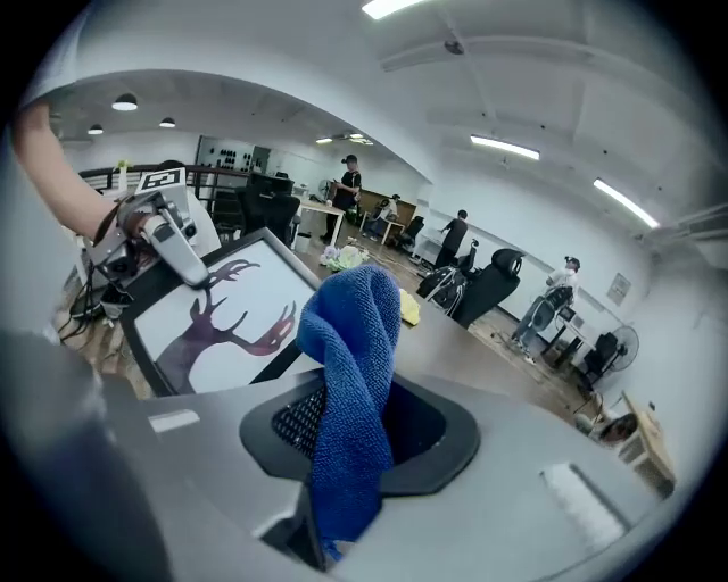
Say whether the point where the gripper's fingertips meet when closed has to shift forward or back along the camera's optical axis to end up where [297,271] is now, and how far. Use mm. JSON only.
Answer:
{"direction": "forward", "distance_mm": 80}

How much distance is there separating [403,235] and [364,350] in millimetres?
4926

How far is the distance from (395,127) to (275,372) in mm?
4003

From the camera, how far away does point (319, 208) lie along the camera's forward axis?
240.9 cm

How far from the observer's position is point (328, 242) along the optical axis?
3277 mm

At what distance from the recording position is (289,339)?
14.4cm

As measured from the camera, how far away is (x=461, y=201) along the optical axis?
375.7 centimetres

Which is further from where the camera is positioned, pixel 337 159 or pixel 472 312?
pixel 337 159

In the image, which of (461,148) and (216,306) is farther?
(461,148)

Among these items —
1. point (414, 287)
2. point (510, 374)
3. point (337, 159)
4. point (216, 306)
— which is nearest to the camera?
point (216, 306)

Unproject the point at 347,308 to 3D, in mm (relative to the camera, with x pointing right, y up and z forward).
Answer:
(-9, -13, 90)

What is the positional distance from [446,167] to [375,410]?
5.375 m

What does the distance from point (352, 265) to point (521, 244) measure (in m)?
4.273

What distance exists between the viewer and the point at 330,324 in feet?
0.306

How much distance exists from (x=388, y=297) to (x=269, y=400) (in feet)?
0.256

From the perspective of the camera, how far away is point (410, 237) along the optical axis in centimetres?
458.8

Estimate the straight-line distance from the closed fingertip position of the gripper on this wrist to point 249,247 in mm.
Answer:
170

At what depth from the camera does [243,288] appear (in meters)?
0.148

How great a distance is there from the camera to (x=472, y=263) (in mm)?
3599

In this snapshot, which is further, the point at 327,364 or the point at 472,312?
the point at 472,312

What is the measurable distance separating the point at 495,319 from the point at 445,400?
390.7 centimetres

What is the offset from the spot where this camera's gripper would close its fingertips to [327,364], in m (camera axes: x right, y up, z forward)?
(-0.012, 0.013, -0.026)

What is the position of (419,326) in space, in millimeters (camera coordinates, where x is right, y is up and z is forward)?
(168, -131, 510)

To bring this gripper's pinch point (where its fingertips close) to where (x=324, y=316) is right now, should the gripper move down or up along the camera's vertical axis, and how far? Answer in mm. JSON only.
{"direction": "up", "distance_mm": 35}

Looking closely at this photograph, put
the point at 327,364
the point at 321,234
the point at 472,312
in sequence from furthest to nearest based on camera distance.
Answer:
1. the point at 321,234
2. the point at 472,312
3. the point at 327,364

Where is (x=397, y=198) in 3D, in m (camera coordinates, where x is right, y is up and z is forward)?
(0.978, 2.581, 4.780)

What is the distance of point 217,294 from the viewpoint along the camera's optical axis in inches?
5.20
